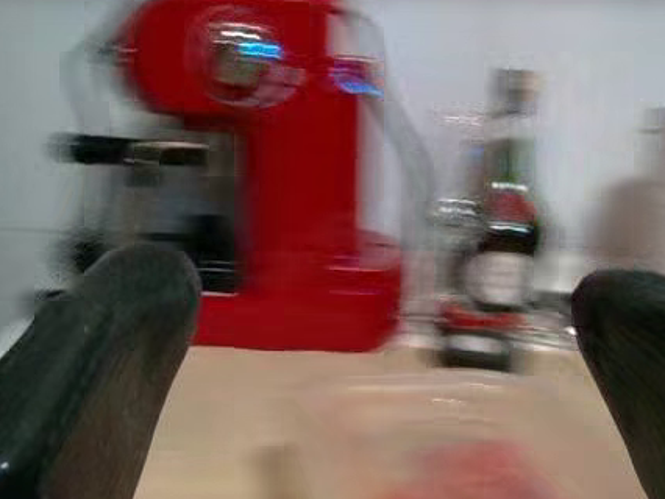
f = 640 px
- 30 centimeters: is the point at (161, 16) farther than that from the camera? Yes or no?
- Yes
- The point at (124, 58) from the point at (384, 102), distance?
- About 28.6 centimeters
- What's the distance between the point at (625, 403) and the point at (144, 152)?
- About 49.7 centimeters
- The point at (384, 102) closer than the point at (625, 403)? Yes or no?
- No
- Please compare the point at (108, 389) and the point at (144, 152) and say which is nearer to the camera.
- The point at (108, 389)
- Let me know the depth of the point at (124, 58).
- About 47.7 centimeters
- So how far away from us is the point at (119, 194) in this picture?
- About 60.7 centimeters
